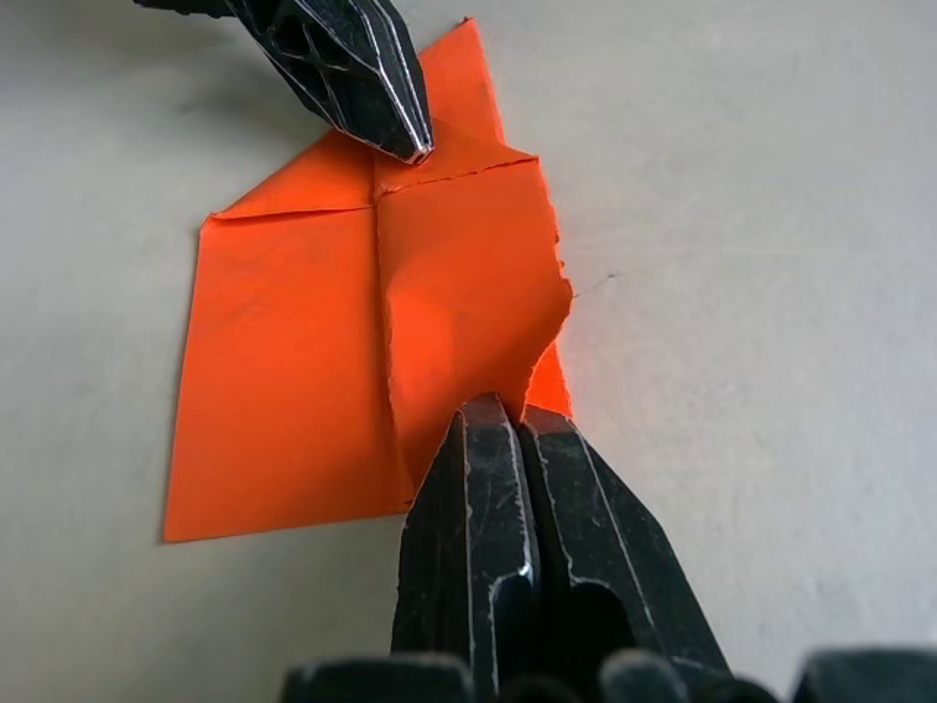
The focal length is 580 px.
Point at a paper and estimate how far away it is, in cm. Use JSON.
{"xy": [375, 292], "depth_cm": 11.9}
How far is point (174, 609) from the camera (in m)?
0.09
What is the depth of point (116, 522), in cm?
9.9
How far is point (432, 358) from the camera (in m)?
0.11
